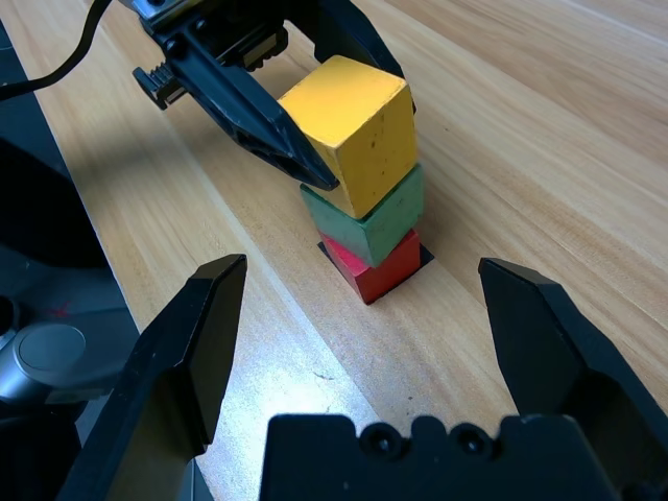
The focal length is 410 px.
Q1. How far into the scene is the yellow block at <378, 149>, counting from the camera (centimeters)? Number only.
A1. 15.8

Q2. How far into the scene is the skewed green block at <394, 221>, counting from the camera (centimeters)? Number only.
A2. 19.4

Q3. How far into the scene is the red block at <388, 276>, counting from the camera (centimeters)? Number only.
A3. 22.5

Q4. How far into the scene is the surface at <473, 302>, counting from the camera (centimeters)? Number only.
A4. 22.2

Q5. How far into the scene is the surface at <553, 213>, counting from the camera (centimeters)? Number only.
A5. 23.5

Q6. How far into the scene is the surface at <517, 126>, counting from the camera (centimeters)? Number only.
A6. 27.3

